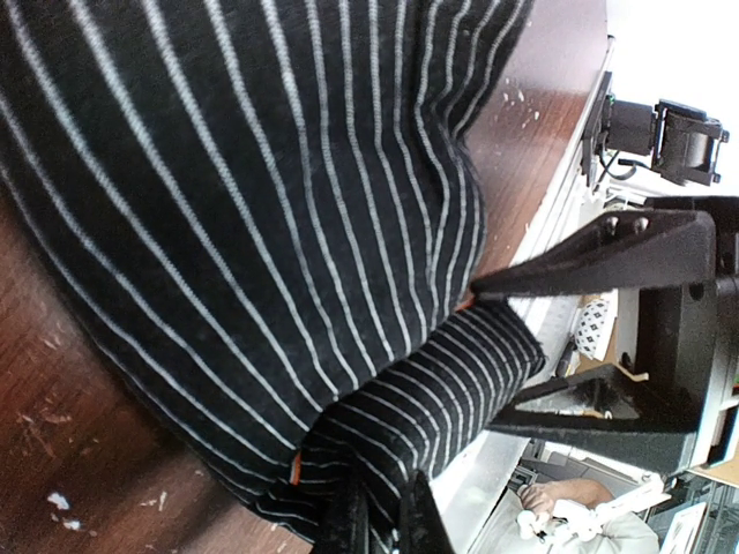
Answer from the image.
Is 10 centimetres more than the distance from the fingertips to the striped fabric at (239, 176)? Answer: Yes
